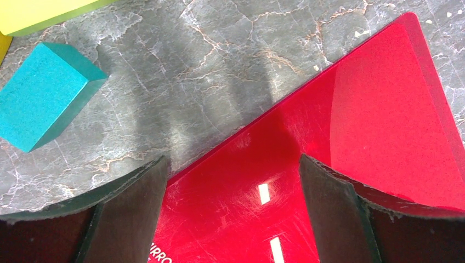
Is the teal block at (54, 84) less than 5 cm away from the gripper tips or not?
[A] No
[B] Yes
A
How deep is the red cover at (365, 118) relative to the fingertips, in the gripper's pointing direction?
2.8 cm.
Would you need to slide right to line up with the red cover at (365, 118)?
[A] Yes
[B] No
A
